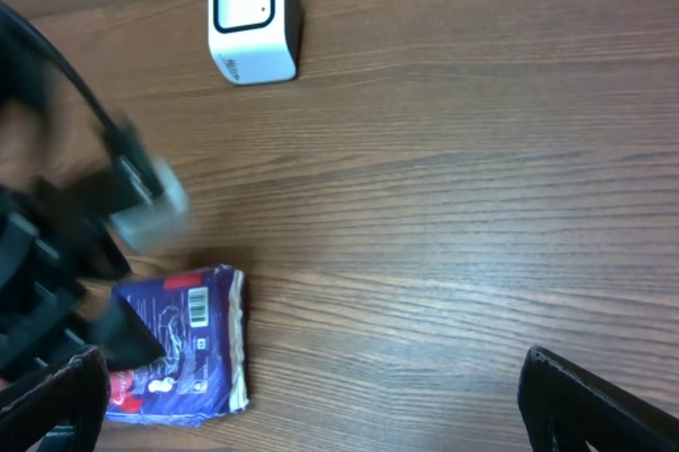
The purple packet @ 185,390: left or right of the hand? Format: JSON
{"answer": "left"}
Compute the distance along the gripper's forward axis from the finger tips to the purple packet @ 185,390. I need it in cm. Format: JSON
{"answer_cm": 18.2}
